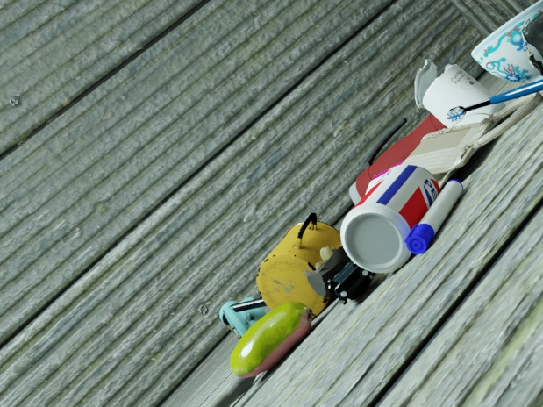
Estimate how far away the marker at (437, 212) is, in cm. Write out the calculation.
Edge pixels: (459, 181), (410, 252)
True size across the view ≈ 8.3 cm
Size in pixels = sqrt((459 - 410)^2 + (252 - 181)^2) = 86 px
Focal length ≈ 800 px
Depth = focal length * true size / size in pixels = 800 * 8.3 / 86 = 77.2 cm
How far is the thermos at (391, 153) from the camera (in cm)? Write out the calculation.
Edge pixels: (349, 195), (437, 119)
True size across the view ≈ 18.5 cm
Size in pixels = sqrt((437 - 349)^2 + (195 - 119)^2) = 116 px
Depth = focal length * true size / size in pixels = 800 * 18.5 / 116 = 127.6 cm
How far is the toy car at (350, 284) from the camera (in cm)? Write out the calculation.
Edge pixels: (360, 268), (339, 299)
True size across the view ≈ 3.9 cm
Size in pixels = sqrt((360 - 339)^2 + (299 - 268)^2) = 37 px
Depth = focal length * true size / size in pixels = 800 * 3.9 / 37 = 84.3 cm
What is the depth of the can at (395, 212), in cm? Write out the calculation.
Edge pixels: (412, 165), (364, 270)
True size across the view ≈ 11.4 cm
Size in pixels = sqrt((412 - 364)^2 + (270 - 165)^2) = 115 px
Depth = focal length * true size / size in pixels = 800 * 11.4 / 115 = 79.3 cm
